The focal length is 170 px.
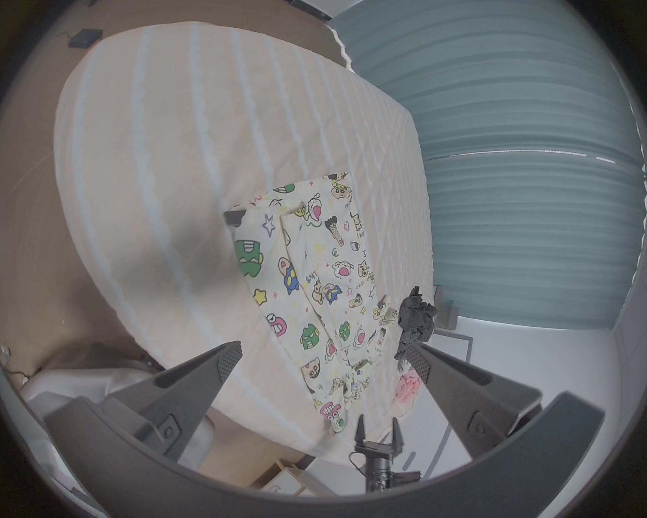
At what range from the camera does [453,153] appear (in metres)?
1.022

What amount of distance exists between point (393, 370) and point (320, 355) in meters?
0.663

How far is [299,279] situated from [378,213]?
0.344 m

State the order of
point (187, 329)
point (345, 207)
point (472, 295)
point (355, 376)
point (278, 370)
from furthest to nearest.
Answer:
point (472, 295) → point (355, 376) → point (345, 207) → point (278, 370) → point (187, 329)

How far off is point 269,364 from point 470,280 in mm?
1941

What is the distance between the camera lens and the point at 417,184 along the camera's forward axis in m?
0.858

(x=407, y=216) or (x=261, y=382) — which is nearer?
(x=261, y=382)

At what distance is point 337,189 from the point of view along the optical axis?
0.341 m

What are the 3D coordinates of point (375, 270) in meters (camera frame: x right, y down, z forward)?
(0.152, 0.033, 0.493)

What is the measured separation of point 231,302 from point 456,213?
5.522 feet

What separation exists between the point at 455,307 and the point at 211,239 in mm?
2328

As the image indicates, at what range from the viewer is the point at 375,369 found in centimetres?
56.7

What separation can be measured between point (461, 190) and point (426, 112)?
26.77 inches

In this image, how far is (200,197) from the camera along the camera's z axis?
16.8cm

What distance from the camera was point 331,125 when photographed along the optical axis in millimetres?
329

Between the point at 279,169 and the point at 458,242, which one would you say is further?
the point at 458,242

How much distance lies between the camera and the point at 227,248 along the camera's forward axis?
0.197 meters

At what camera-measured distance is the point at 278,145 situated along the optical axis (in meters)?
0.239

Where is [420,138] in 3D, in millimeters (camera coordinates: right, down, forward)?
(782, -971, 1122)

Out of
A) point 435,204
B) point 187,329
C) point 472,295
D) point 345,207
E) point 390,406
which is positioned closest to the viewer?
point 187,329

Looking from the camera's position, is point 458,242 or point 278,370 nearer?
point 278,370

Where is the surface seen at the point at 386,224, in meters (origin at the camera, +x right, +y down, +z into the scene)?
(0.204, -0.112, 0.536)

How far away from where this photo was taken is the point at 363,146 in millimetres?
424
